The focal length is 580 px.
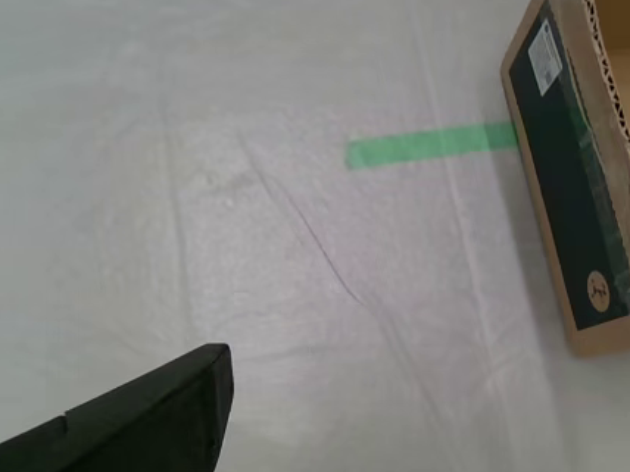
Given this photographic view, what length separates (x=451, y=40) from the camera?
0.39 meters

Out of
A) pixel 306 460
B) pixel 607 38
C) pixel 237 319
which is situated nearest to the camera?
pixel 306 460

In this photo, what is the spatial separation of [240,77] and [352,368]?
7.71 inches

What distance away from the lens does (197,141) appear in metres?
0.37

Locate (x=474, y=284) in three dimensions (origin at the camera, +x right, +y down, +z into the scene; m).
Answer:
(0.096, 0.029, 0.340)

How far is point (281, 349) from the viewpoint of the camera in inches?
12.93

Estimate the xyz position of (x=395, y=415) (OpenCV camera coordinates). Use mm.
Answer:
(45, 101, 318)

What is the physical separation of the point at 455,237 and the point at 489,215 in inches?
1.05

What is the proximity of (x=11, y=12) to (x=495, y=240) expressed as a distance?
1.097 feet

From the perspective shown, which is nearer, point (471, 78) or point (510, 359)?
point (510, 359)

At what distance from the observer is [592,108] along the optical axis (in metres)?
0.22

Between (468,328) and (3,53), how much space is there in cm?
32.9

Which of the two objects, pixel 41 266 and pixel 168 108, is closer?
pixel 41 266

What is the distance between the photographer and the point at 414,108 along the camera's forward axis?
37.5 cm

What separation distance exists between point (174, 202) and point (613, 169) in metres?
0.24

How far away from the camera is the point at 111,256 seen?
345 mm

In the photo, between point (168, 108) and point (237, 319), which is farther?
point (168, 108)

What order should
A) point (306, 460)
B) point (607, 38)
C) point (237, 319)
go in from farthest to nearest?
point (607, 38) → point (237, 319) → point (306, 460)

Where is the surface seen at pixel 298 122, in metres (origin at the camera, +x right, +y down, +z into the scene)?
(-0.010, -0.070, 0.372)

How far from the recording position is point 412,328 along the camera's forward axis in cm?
33.2

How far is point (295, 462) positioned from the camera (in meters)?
0.31

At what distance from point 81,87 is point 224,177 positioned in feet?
0.34

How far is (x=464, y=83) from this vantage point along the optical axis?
38.0 centimetres
